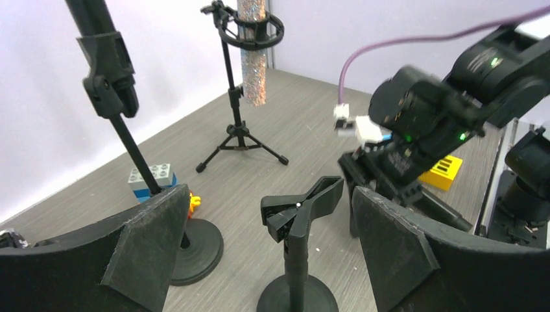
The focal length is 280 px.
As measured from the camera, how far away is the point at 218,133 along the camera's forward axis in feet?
2.298

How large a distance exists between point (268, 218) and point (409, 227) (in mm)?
153

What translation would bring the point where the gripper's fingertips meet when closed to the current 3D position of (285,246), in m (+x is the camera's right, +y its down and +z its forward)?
(0.012, 0.059, 0.092)

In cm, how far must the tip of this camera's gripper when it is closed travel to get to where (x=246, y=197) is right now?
39.3

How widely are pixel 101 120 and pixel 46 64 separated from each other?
0.485ft

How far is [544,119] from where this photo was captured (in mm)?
631

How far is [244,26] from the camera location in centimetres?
38.3

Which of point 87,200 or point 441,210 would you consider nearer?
point 441,210

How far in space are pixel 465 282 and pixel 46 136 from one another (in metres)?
0.700

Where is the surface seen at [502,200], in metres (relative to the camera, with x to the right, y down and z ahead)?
(0.381, 0.073, 0.463)

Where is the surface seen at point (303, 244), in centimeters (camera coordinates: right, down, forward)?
(2.3, 7.0, 22.4)

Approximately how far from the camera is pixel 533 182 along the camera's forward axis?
38.7 cm

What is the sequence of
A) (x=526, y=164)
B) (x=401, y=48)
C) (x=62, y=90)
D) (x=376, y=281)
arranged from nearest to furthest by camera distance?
1. (x=376, y=281)
2. (x=526, y=164)
3. (x=62, y=90)
4. (x=401, y=48)

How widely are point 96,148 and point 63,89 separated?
0.145 meters

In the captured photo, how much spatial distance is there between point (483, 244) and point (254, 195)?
480mm

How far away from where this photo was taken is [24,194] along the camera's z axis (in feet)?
1.826

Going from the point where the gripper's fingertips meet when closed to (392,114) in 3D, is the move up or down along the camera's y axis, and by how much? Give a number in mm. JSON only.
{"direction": "up", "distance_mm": 62}

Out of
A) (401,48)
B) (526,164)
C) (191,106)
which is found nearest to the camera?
(526,164)

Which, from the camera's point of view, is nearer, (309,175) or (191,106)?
(309,175)

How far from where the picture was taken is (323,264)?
16.67 inches

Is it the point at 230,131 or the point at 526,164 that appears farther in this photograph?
the point at 230,131

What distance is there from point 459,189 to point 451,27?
1.195ft

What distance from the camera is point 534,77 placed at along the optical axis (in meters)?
0.262

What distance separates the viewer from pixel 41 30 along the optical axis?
0.490m

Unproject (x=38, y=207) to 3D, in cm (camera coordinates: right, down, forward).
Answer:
(-46.7, 9.9, 54.8)

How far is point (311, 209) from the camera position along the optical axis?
0.230 metres

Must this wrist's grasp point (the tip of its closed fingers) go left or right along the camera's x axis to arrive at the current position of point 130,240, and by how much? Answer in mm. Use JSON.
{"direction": "left", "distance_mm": 43}
